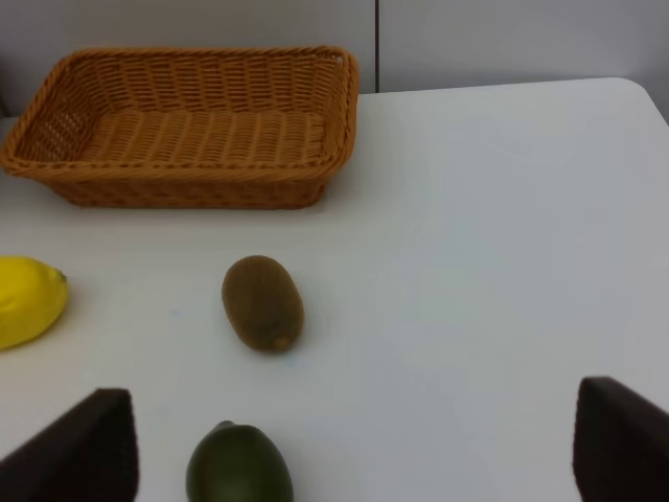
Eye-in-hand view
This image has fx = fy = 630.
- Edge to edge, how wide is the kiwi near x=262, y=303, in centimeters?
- I'd say 5.0 centimeters.
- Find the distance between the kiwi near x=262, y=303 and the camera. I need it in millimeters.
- I'd say 421 millimeters.
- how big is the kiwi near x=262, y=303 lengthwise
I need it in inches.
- Best guess, 2.9 inches.
